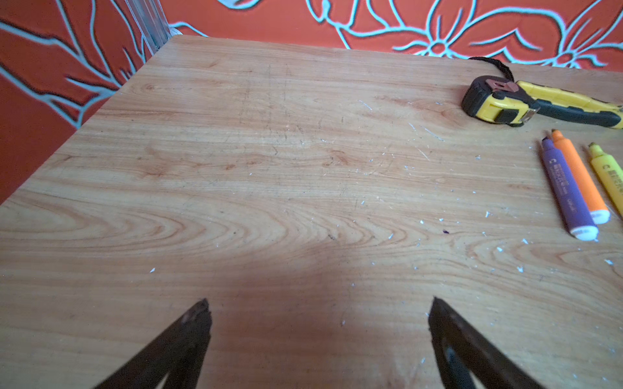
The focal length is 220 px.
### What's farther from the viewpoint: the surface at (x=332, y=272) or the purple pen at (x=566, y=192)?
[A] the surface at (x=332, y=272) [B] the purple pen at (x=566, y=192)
B

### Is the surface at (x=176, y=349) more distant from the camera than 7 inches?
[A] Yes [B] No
B

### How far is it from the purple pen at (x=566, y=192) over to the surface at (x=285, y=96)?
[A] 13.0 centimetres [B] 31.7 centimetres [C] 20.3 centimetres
B

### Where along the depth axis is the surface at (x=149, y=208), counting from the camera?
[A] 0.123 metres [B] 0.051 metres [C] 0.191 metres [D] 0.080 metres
C

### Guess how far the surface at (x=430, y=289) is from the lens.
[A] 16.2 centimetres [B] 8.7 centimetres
A

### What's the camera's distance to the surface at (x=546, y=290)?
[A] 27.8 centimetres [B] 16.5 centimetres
B

